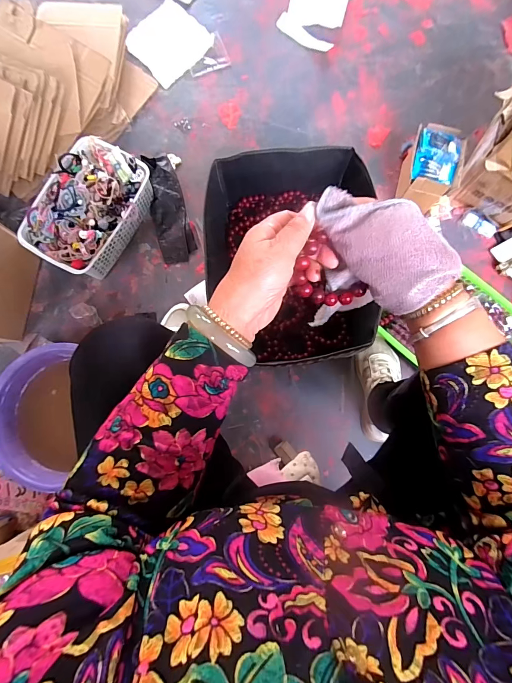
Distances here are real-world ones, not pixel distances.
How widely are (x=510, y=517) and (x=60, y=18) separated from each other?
1300mm

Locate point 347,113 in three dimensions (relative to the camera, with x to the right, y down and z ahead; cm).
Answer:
(24.5, -61.0, 90.5)

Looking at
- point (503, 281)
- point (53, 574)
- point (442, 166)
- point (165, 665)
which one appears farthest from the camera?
point (503, 281)

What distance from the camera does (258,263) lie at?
0.896 feet

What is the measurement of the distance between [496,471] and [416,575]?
0.353ft

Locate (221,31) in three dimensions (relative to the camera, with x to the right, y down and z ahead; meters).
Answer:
(-0.094, -0.850, 0.930)

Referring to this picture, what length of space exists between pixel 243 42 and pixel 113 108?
412 mm

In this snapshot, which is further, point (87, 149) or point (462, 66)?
point (462, 66)

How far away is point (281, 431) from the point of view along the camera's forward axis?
2.554ft

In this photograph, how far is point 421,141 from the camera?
75.0 cm

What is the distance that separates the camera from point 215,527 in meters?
0.25

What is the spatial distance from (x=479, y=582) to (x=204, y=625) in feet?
0.58

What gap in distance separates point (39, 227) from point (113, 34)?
1.829 feet

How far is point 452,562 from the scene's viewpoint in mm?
236

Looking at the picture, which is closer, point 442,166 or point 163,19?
point 442,166

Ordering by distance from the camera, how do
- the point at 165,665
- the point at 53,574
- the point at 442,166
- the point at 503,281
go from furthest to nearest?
the point at 503,281
the point at 442,166
the point at 53,574
the point at 165,665

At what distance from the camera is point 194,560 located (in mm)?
226

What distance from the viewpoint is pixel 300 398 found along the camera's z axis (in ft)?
2.60

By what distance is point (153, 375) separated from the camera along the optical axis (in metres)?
0.28

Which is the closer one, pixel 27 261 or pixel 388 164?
pixel 27 261

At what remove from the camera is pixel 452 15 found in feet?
3.17

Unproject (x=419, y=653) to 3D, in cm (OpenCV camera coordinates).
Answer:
(8.3, 15.8, 17.1)

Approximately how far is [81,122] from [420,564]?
1.04 metres
